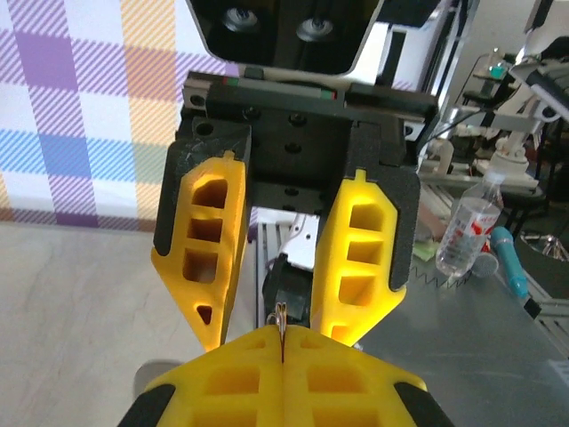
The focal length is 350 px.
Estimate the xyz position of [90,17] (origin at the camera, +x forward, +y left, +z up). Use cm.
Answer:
(57.7, 31.6, 32.9)

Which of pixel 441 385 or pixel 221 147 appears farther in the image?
pixel 441 385

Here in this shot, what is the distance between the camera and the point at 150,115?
2.183 ft

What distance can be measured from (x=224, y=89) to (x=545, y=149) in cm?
378.3

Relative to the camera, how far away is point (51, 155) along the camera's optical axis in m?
0.693

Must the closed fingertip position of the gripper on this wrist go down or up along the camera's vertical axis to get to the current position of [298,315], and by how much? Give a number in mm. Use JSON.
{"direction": "down", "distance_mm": 88}

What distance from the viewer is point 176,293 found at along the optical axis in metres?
0.109

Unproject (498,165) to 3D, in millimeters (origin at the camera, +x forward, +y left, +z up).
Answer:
(1187, -750, 167)

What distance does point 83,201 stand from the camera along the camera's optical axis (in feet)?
2.459

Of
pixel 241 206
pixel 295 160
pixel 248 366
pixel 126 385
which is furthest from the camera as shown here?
pixel 126 385

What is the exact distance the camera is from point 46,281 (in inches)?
22.20

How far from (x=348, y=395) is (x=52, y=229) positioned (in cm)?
77.1

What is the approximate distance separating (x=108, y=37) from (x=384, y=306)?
2.200ft

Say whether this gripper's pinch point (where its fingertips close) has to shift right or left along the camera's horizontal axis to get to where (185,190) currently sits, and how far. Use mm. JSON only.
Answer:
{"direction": "left", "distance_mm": 32}

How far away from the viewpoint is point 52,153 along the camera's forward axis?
0.691 metres

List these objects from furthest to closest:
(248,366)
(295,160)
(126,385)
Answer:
1. (126,385)
2. (295,160)
3. (248,366)

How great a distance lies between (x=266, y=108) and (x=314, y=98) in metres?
0.019

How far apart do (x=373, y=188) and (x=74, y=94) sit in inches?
27.44

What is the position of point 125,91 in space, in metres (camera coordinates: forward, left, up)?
(0.640, 0.283, 0.228)

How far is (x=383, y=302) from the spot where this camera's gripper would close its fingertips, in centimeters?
3.8

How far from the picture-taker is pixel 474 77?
4.069m

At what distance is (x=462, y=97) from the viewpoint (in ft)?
13.698

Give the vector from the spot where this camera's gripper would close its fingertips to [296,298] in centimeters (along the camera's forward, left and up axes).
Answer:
(33.7, -2.0, -6.8)

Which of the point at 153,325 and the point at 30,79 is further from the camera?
the point at 30,79

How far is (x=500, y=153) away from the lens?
120.3 centimetres

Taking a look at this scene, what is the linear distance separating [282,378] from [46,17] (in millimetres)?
732

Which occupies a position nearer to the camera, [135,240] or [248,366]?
[248,366]
